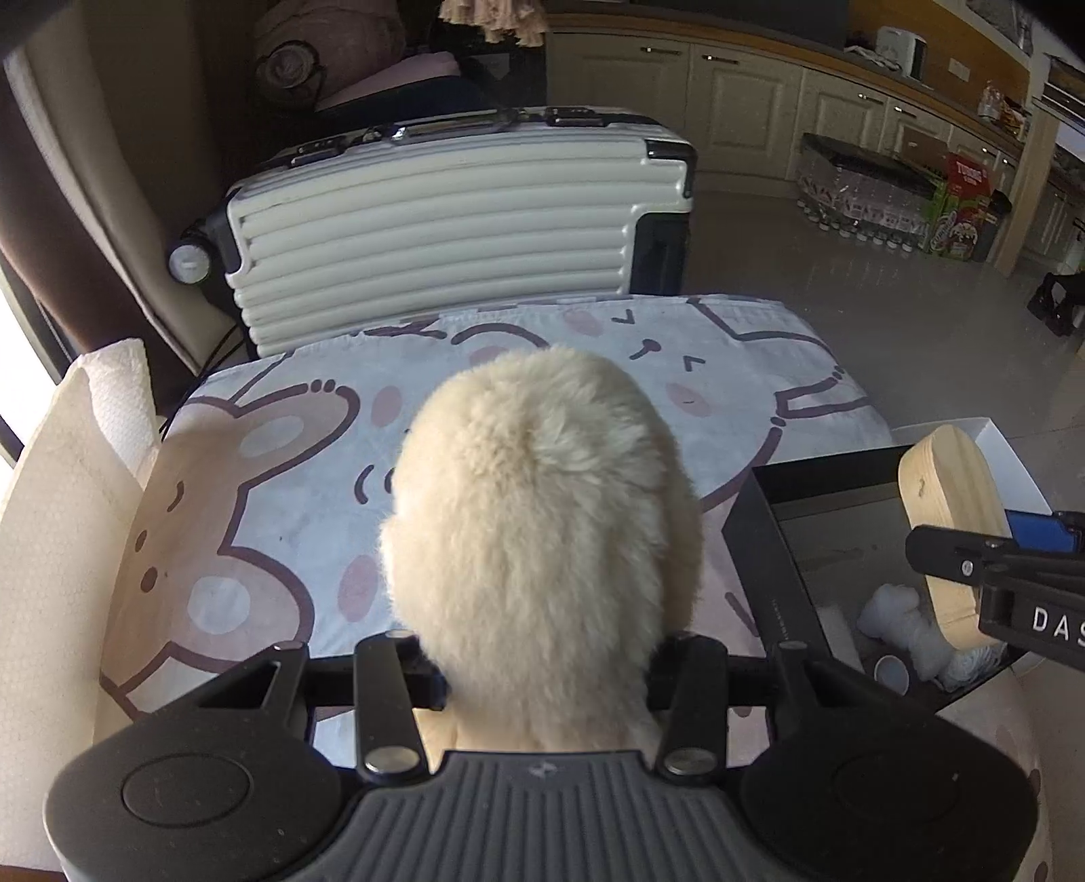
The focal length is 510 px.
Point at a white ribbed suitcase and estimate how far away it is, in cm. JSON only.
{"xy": [356, 228], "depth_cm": 40.3}
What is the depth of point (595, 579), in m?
0.095
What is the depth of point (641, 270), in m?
0.500
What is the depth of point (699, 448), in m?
0.388
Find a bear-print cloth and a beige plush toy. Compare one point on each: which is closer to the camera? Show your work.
Bear-print cloth: pixel (269, 491), depth: about 37.8 cm
Beige plush toy: pixel (540, 543), depth: about 9.8 cm
Depths: 9.8 < 37.8
Closer: beige plush toy
